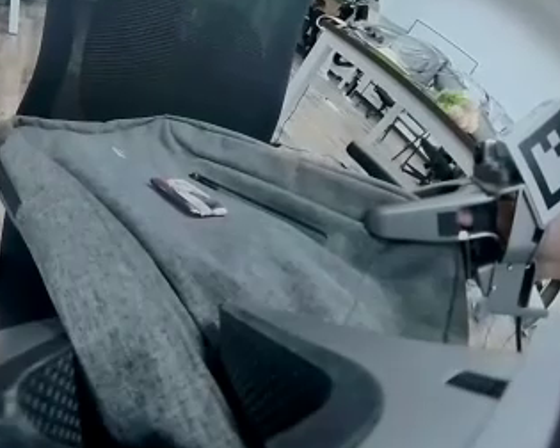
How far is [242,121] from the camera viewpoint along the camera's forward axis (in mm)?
498

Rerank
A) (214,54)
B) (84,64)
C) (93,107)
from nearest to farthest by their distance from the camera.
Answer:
(84,64) → (93,107) → (214,54)

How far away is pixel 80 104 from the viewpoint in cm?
27.6

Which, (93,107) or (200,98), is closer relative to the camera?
(93,107)

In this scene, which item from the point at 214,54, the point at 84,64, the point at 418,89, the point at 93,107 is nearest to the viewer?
the point at 84,64

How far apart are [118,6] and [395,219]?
1.338 ft

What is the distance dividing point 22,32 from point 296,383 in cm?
220.7

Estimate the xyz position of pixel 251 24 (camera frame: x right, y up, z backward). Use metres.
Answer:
(-0.025, 0.343, -0.393)

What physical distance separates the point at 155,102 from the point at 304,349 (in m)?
0.408

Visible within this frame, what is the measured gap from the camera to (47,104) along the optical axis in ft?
0.781

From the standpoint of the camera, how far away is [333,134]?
269.2 centimetres

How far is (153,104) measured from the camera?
0.358m

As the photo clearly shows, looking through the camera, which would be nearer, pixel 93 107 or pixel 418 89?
pixel 93 107

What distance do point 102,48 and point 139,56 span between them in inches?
2.28

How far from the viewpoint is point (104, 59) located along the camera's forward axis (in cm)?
26.2

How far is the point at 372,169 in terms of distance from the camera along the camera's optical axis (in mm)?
447

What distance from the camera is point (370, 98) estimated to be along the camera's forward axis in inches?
177.80

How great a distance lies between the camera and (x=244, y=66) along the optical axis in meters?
0.429

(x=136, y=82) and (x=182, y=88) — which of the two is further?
(x=182, y=88)

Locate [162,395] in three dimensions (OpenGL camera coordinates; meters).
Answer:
(-0.036, -0.063, -0.083)

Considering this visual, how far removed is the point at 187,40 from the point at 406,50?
3.073 feet

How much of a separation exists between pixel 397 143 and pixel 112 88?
4485 millimetres

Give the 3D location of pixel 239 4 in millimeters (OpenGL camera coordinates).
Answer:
(-40, 362, -358)
